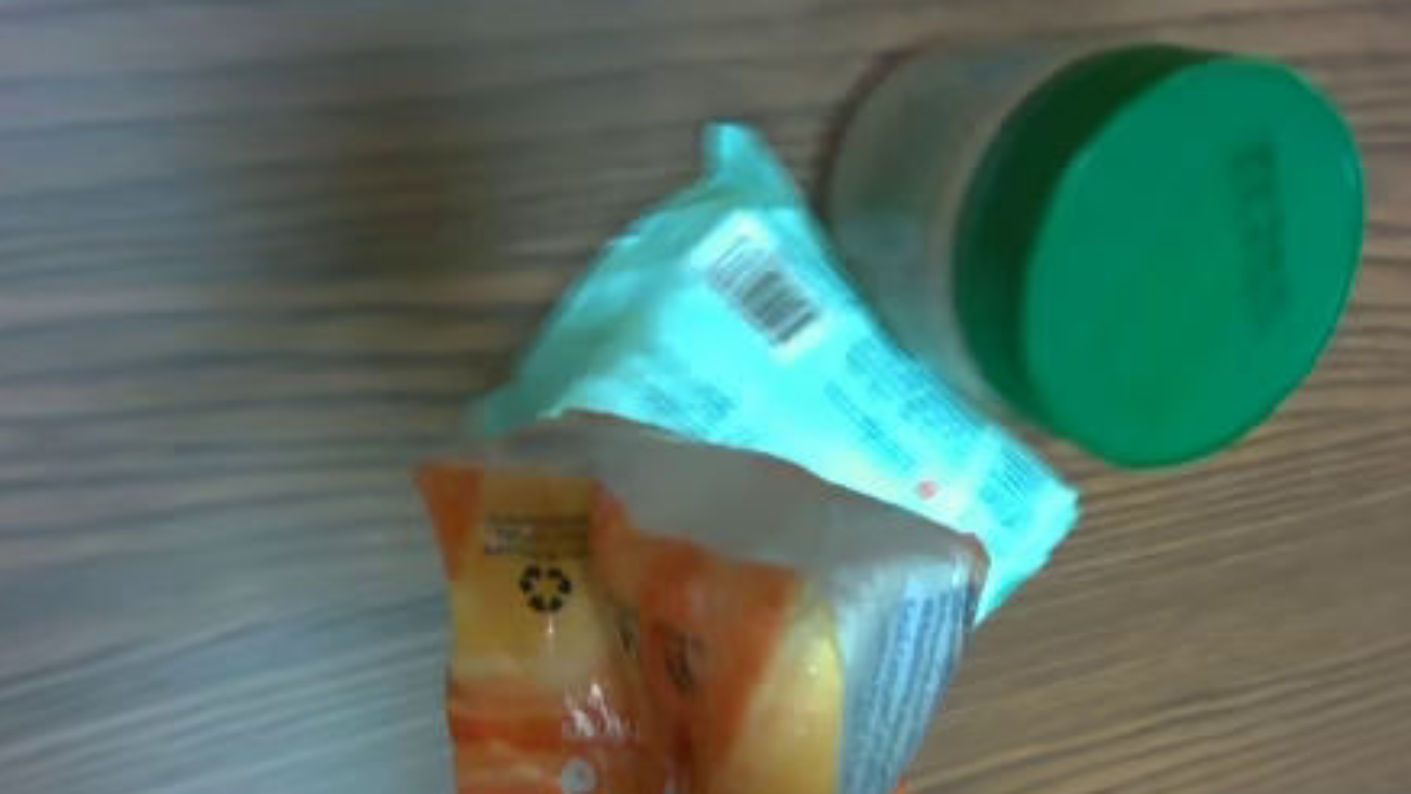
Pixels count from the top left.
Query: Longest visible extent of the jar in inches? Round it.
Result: Approx. 4 in
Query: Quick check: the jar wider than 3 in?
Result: No
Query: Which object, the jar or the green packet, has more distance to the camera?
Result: The green packet
